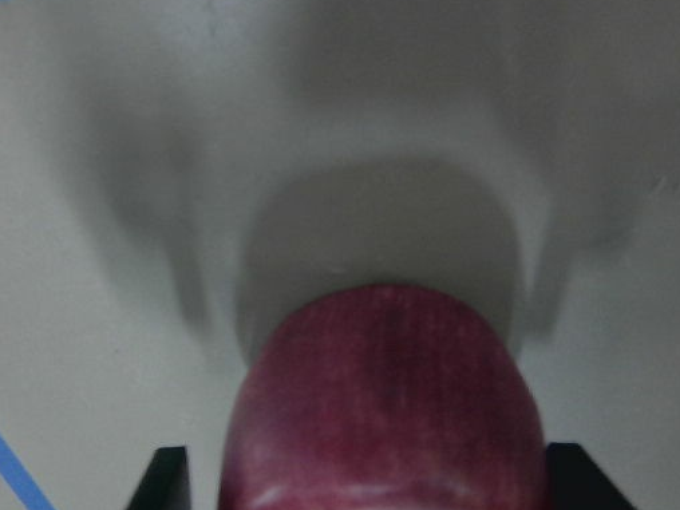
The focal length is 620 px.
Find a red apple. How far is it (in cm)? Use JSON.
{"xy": [386, 431], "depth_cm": 11.9}
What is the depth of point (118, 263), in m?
0.156
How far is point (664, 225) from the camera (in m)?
0.143
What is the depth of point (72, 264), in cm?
15.7
